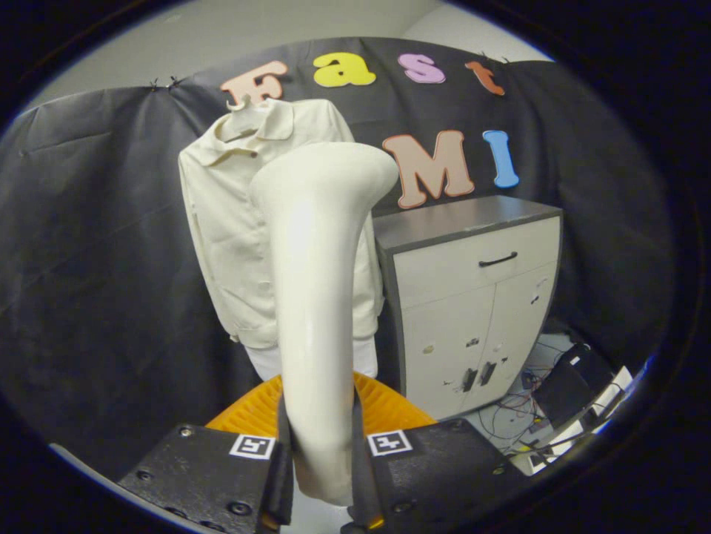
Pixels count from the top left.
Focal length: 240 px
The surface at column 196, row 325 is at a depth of 0.56m.
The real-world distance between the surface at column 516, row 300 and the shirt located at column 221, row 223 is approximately 0.74m.
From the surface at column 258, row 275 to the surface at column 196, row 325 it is 0.30m.
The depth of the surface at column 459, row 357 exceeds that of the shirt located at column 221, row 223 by 0.15m.
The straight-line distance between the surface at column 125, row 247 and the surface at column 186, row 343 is 0.35m.
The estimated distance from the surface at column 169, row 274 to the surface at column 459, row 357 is 0.84m.
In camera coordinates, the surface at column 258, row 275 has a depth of 0.49m.
